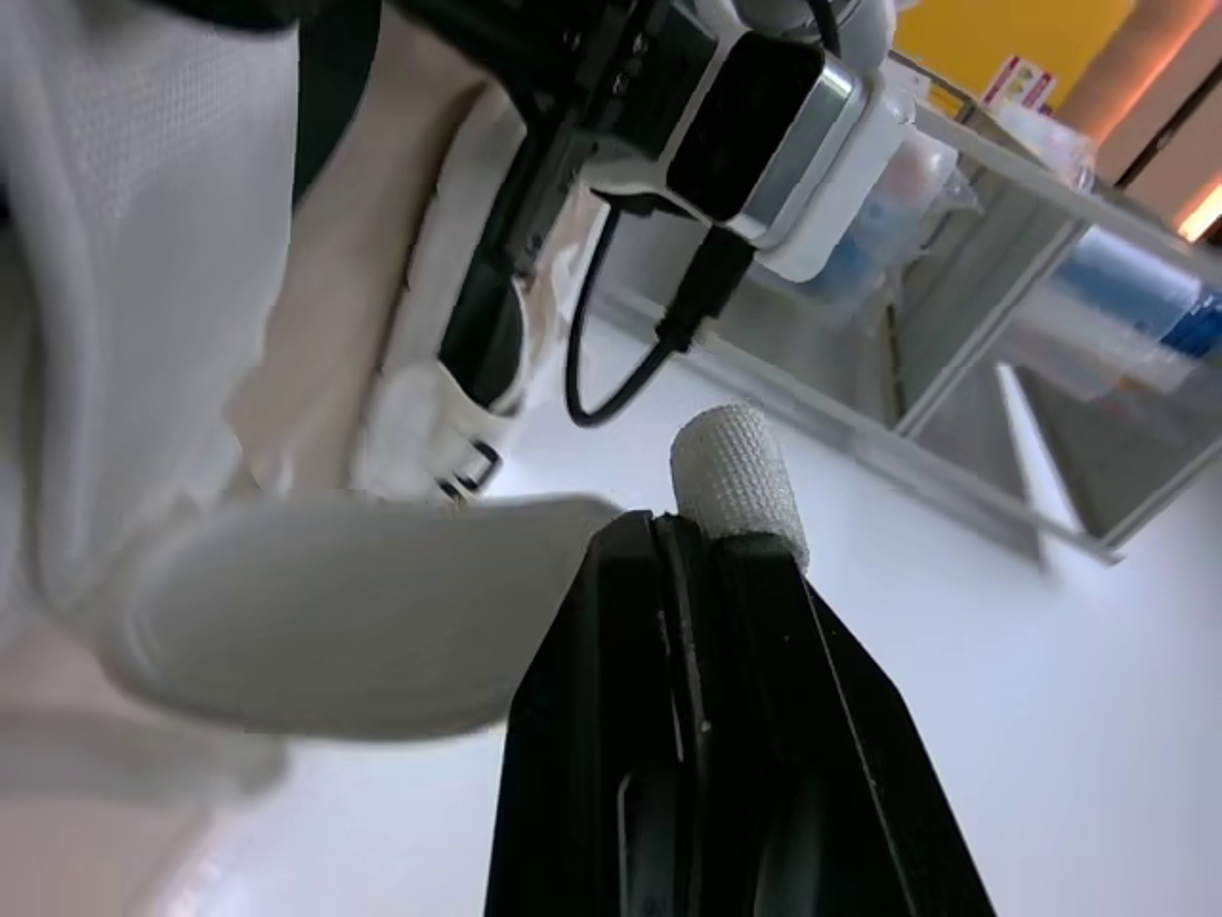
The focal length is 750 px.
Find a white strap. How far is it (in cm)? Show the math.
Pixel: (741, 476)
Edge pixels: (679, 512), (789, 482)
Size in pixels = √((789 - 679)² + (512 - 482)²) = 114 px
Real size ≈ 1.4 cm
Depth = focal length × real size / size in pixels = 750 × 1.4 / 114 = 9.2 cm
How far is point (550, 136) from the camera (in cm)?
19.1
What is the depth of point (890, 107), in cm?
16.8
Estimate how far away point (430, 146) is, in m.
0.28
